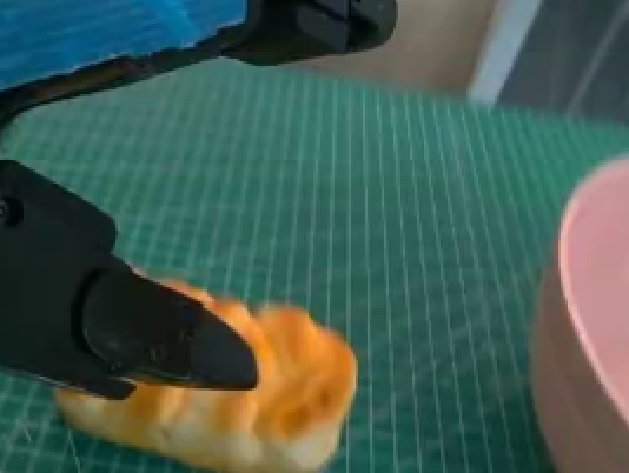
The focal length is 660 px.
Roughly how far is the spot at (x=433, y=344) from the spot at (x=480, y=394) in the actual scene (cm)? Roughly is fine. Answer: 3 centimeters
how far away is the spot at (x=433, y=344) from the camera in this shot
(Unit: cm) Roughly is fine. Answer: 31 centimeters
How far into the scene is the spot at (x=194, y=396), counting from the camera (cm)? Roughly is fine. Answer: 22 centimeters
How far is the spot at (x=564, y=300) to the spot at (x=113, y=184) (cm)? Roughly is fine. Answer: 23 centimeters
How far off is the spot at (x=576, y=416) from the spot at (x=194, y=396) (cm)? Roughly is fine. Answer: 12 centimeters
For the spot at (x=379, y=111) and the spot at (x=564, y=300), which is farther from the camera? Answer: The spot at (x=379, y=111)
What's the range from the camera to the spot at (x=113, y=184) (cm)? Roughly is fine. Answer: 34 centimeters
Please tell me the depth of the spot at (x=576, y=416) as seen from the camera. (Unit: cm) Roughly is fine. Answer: 20 centimeters
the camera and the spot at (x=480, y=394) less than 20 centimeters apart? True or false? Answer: False
